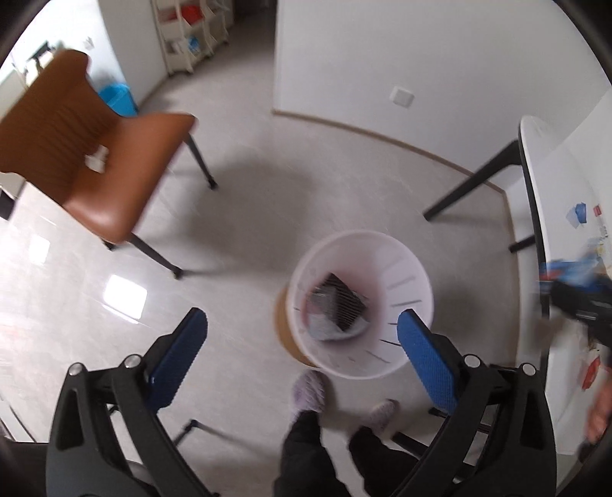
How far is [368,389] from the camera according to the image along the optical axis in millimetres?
789

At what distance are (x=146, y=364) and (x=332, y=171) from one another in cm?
112.8

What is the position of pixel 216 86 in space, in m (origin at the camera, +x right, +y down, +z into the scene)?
(-0.591, -1.127, 1.276)

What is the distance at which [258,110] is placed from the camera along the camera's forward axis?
120.4cm

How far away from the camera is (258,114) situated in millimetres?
1192

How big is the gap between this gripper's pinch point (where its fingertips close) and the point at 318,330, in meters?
0.444

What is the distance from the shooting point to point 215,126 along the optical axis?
1141 mm

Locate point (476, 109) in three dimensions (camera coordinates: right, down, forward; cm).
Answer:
(87.7, -69.9, 77.4)

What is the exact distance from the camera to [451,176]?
1.186m

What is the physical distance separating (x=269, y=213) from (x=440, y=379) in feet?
3.164

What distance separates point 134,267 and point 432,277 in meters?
1.349

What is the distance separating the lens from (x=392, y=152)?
46.52 inches

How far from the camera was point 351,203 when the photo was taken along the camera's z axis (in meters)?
1.043

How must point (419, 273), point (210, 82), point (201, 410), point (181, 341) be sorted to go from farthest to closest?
point (210, 82) → point (201, 410) → point (419, 273) → point (181, 341)

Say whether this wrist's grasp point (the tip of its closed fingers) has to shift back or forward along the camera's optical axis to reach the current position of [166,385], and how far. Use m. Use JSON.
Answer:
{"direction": "back", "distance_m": 0.064}

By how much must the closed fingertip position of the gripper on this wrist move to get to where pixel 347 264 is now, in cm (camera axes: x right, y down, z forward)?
(10.0, 0.0, 38.3)

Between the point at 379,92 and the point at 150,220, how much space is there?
1.259 metres

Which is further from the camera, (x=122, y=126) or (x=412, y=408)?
(x=412, y=408)

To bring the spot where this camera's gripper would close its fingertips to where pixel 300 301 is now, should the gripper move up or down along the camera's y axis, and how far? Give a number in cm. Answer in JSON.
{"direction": "down", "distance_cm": 6.7}

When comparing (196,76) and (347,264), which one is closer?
(347,264)

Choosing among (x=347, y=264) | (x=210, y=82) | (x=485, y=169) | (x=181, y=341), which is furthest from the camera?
(x=210, y=82)

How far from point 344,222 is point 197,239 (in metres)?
0.635

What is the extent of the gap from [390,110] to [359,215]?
0.601 m

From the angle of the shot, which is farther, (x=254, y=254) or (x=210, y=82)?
(x=210, y=82)

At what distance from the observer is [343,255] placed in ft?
1.542

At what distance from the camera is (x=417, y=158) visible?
1.196m

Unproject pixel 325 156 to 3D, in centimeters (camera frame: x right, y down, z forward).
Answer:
(12.1, -46.9, 112.2)
